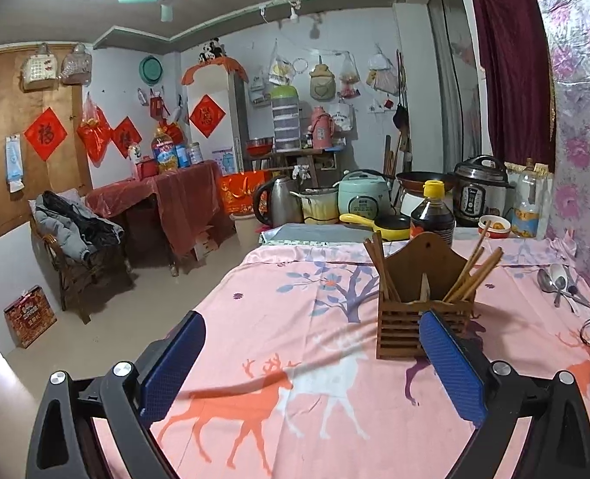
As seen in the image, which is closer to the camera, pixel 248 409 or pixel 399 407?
pixel 399 407

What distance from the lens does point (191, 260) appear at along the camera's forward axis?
2119 mm

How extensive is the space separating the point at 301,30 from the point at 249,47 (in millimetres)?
587

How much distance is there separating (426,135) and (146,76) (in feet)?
9.824

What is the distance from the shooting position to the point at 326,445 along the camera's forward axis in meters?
0.261

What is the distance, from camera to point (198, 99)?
89.72 inches

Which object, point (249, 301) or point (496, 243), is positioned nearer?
point (249, 301)

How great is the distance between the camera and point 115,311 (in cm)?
147.6

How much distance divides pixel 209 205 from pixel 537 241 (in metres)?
2.141

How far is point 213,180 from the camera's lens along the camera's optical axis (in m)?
2.176

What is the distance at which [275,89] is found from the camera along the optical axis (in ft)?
6.829

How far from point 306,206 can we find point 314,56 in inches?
77.30

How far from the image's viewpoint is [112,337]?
1.227m

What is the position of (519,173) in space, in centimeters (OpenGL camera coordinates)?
(90.5, 27.4, -77.5)

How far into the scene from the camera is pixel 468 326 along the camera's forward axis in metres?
0.405

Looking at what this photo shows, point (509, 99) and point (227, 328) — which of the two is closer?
point (227, 328)

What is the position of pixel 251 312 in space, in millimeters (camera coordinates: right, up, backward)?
(-95, -157, -554)
